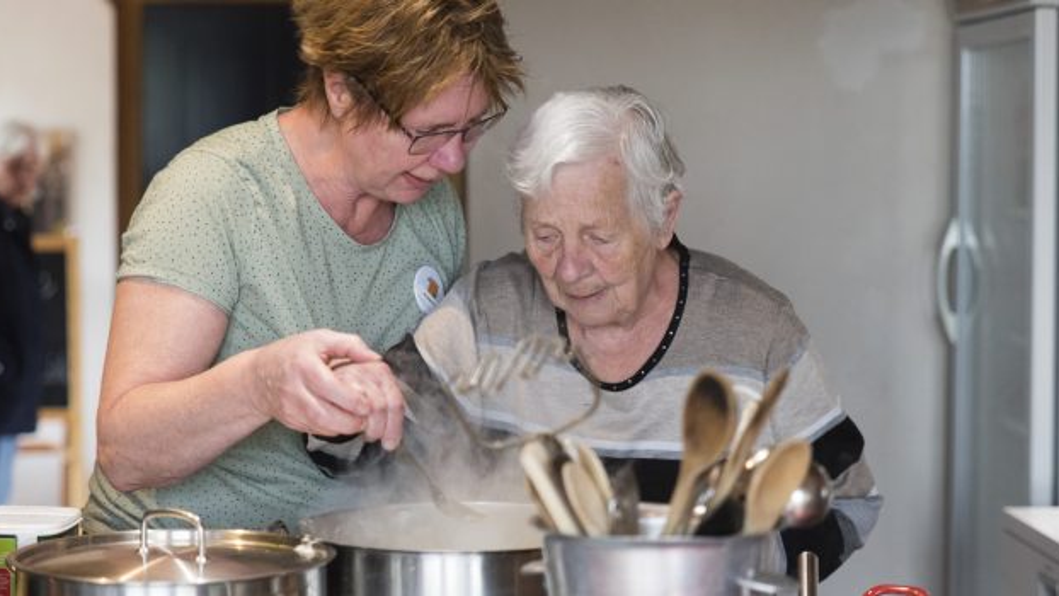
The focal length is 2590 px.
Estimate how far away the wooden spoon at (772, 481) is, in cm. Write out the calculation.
Opposite edges: (802, 440), (743, 534)
Physical span across the view ≈ 7.9 cm
Apparent span = sqrt((802 - 743)^2 + (534 - 440)^2) = 111 px
Distance from the camera = focal length * physical span / apparent span = 2590 * 7.9 / 111 = 184.3 cm
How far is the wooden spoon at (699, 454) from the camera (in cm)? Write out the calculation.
Opposite edges: (717, 373), (689, 535)
Physical span across the view ≈ 11.7 cm
Apparent span = sqrt((717 - 689)^2 + (535 - 373)^2) = 164 px
Distance from the camera = focal length * physical span / apparent span = 2590 * 11.7 / 164 = 184.8 cm
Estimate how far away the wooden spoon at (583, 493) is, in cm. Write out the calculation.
Opposite edges: (575, 460), (601, 536)
Physical span across the view ≈ 5.7 cm
Apparent span = sqrt((601 - 575)^2 + (536 - 460)^2) = 80 px
Distance from the camera = focal length * physical span / apparent span = 2590 * 5.7 / 80 = 184.5 cm
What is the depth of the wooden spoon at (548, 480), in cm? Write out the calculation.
Opposite edges: (537, 437), (576, 536)
Physical span across the view ≈ 7.6 cm
Apparent span = sqrt((576 - 537)^2 + (536 - 437)^2) = 106 px
Distance from the camera = focal length * physical span / apparent span = 2590 * 7.6 / 106 = 185.7 cm
